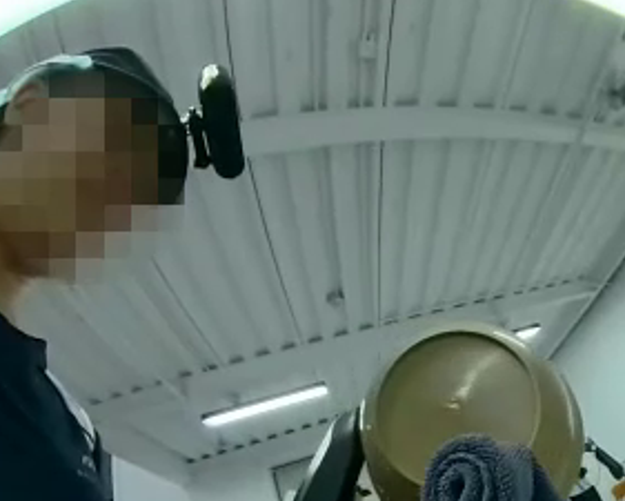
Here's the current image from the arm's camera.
[INFO] range to point (490, 230) (m): 2.6
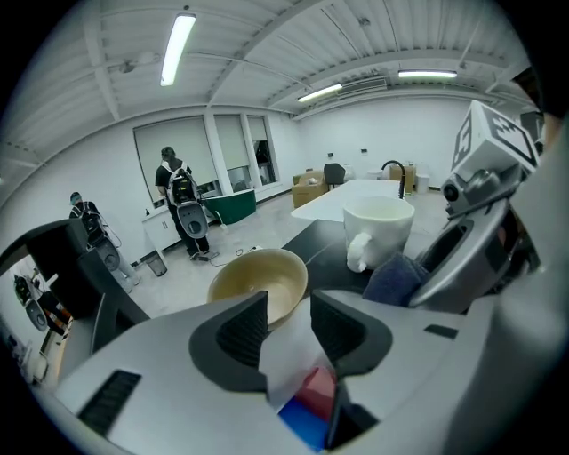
[INFO] range to the tan ceramic bowl at (257, 277) (m): 0.2
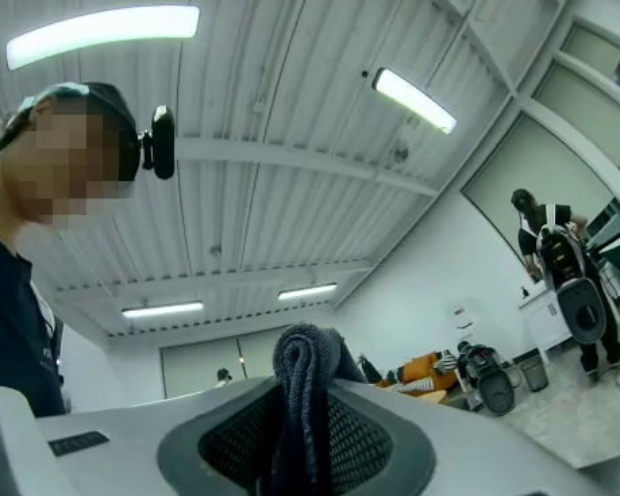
[INFO] range to point (304, 216) (m): 2.7
